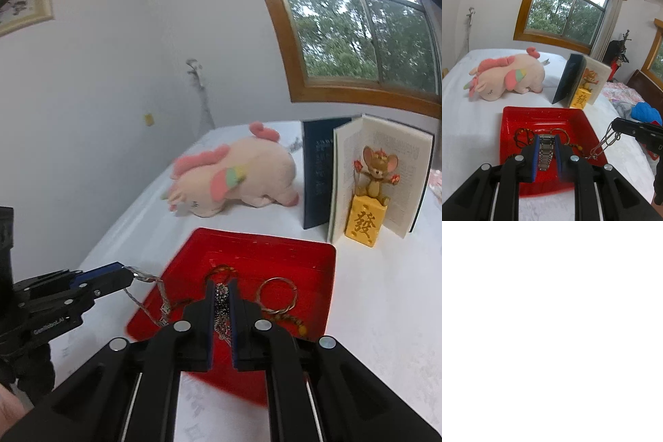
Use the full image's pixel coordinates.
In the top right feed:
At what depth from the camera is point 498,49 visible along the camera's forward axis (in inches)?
33.97

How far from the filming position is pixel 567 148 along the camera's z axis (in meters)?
0.10

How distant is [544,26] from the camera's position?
1451mm

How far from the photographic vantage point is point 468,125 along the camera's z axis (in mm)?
270

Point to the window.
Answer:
(564, 14)

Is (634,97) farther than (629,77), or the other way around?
(629,77)

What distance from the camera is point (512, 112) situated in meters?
0.30

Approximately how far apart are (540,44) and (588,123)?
1.71 m

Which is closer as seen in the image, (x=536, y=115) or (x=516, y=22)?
(x=536, y=115)

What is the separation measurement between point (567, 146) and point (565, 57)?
82.30 inches

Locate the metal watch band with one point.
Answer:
(545,154)

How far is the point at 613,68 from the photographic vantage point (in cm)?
203.4

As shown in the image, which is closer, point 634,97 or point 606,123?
point 606,123

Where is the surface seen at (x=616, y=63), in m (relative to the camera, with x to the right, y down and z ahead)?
(1.416, -1.018, 1.975)

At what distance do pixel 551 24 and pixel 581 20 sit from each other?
593mm

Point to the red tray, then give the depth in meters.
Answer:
(528, 115), 0.326 meters

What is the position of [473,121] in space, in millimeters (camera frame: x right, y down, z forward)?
(-249, 34, 285)

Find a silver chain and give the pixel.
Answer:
(602, 145)

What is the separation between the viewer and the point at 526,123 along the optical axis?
344mm

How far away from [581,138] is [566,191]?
0.17 meters

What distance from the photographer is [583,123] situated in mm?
344
